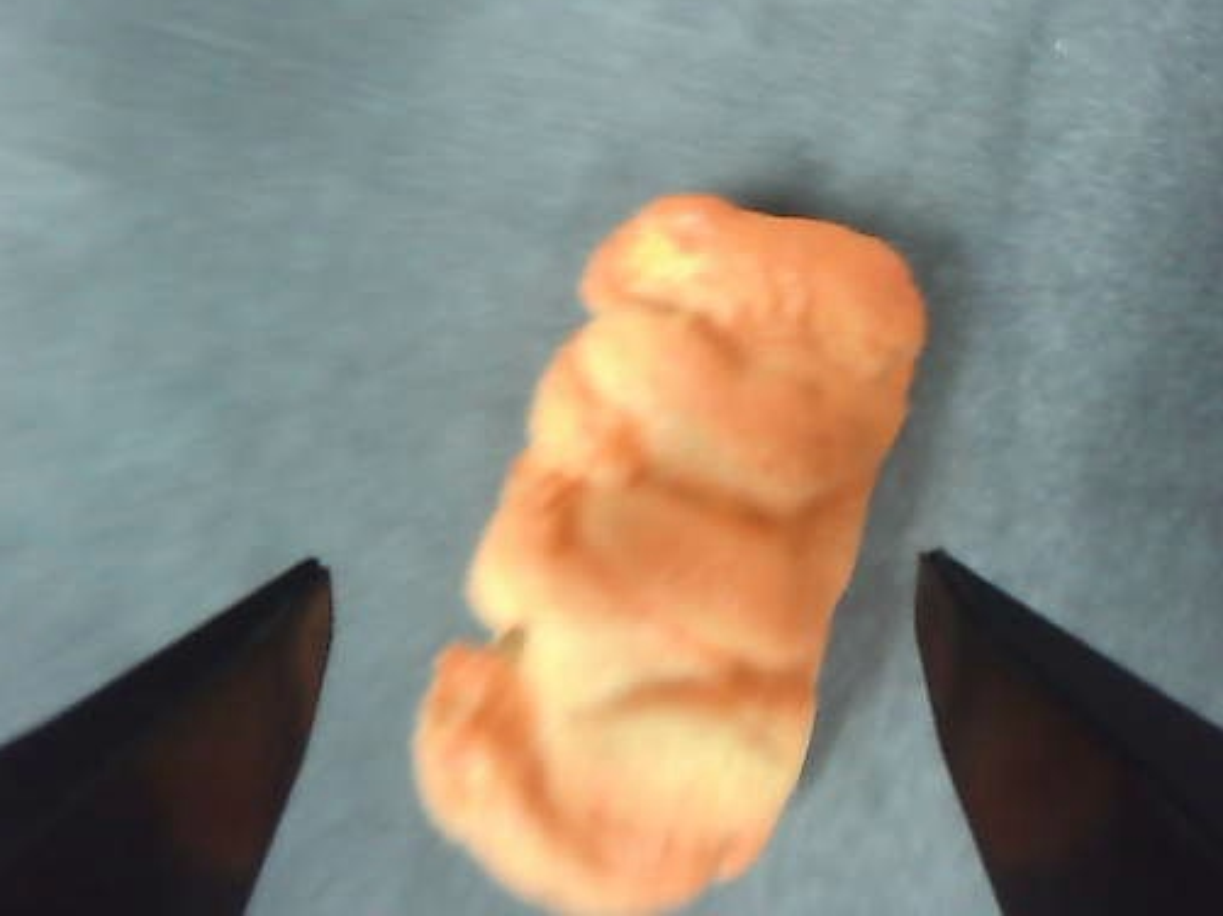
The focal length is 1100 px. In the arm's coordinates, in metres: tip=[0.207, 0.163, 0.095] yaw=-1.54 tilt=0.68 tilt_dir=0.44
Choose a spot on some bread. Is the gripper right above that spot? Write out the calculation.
Bread: pixel (676, 554)
Going straight down, the gripper lands at: (702, 595)
Offset right in the picture: about -0.004 m
Offset up in the picture: about 0.006 m
Picture right, in the arm's axes = (cos(yaw), sin(yaw)) = (cos(-1.54), sin(-1.54)) = (0.031, -1.000)
Picture up, in the arm's axes = (-sin(yaw), cos(yaw)) = (1.000, 0.031)
Move = offset right * picture right + offset up * picture up = -0.004 * (0.031, -1.000) + 0.006 * (1.000, 0.031) = (0.006, 0.004) m
Goal = tip + move = (0.207, 0.163) + (0.006, 0.004) = (0.213, 0.167) m
Distance to move = sqrt(0.006^2 + 0.004^2) = 0.007 m
Lined up (within 0.02 m)? 0.007 < 0.02, so yes
